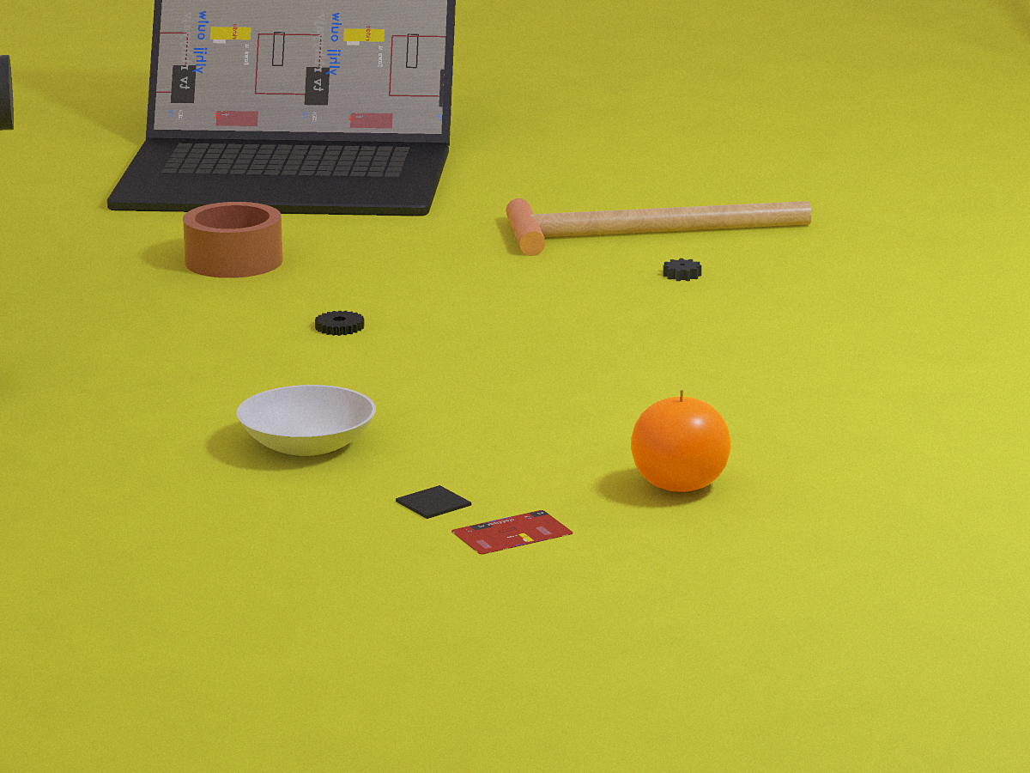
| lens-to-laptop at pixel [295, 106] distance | 3.50m |
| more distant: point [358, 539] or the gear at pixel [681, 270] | The gear at pixel [681, 270] |
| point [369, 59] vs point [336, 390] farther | Point [369, 59] |
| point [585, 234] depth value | 3.20m |
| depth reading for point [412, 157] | 3.43m |
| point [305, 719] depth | 2.21m |
